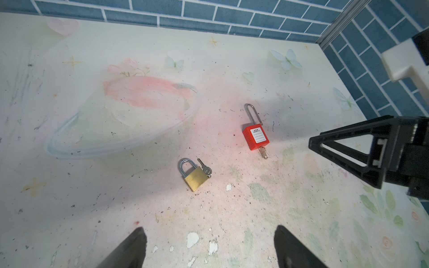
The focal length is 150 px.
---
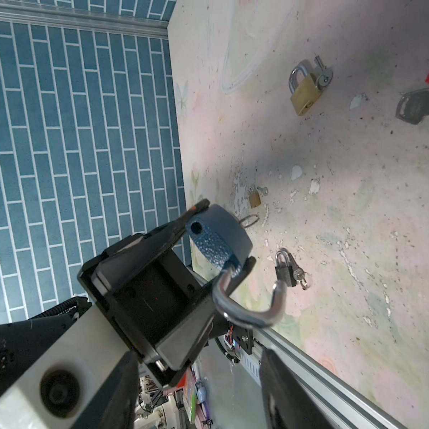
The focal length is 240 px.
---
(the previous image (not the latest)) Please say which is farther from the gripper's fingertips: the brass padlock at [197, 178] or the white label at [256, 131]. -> the white label
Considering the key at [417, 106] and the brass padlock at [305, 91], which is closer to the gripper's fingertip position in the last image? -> the key
